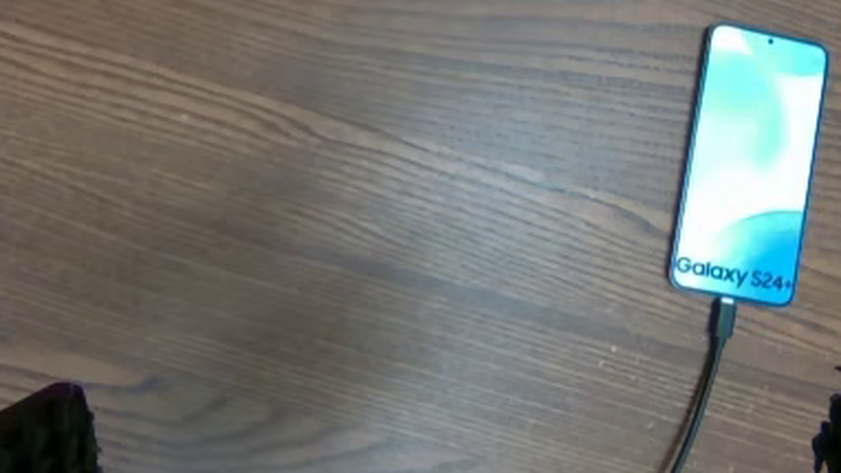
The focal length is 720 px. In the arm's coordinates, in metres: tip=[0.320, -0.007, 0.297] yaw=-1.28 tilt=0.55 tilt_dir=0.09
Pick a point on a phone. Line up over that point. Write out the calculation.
Phone: pixel (749, 170)
Going straight down, the gripper lands at: (369, 275)
Gap right in the picture ≈ 0.218 m
Gap up in the picture ≈ 0.062 m
Picture right, in the arm's axes = (cos(yaw), sin(yaw)) = (cos(-1.28), sin(-1.28)) = (0.287, -0.958)
Picture up, in the arm's axes = (-sin(yaw), cos(yaw)) = (0.958, 0.287)
Move = gap right * picture right + gap up * picture up = 0.218 * (0.287, -0.958) + 0.062 * (0.958, 0.287) = (0.122, -0.191) m
Goal = tip + move = (0.320, -0.007) + (0.122, -0.191) = (0.442, -0.198) m
Length of the move = sqrt(0.122^2 + (-0.191)^2) = 0.227 m
Already lined up (within 0.02 m)? 0.227 >= 0.02, so no
